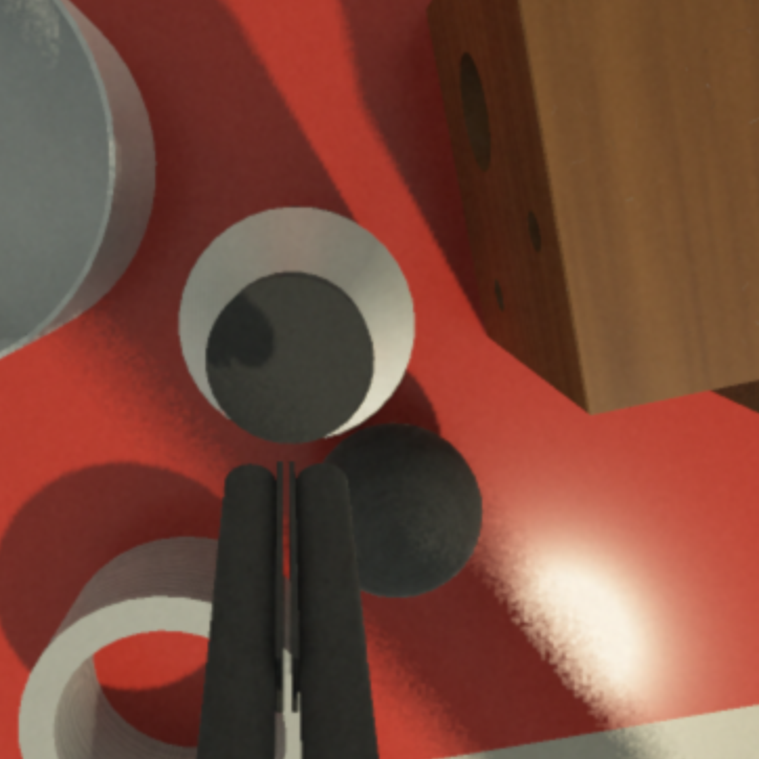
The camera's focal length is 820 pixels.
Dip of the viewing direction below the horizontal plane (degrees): 78 degrees
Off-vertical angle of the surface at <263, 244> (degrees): 26 degrees
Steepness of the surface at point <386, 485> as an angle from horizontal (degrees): 37 degrees
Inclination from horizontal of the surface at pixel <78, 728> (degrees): 90 degrees
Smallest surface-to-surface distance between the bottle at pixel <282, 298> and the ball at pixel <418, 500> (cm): 2.2 cm
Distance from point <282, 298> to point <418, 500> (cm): 12.0 cm
